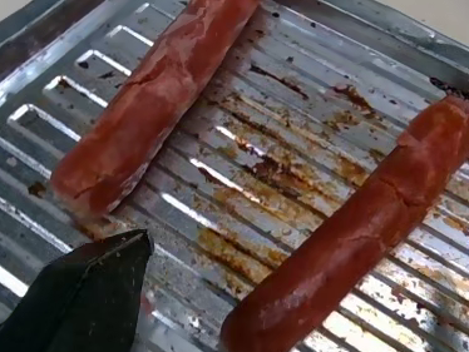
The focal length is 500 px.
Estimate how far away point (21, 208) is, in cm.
12.4
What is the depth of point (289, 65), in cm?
15.5
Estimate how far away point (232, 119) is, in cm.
14.2
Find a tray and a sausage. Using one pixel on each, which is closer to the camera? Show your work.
Tray: pixel (16, 26), depth ≈ 14.5 cm
Sausage: pixel (356, 232), depth ≈ 11.4 cm
Comparison: 11.4 < 14.5
Closer: sausage
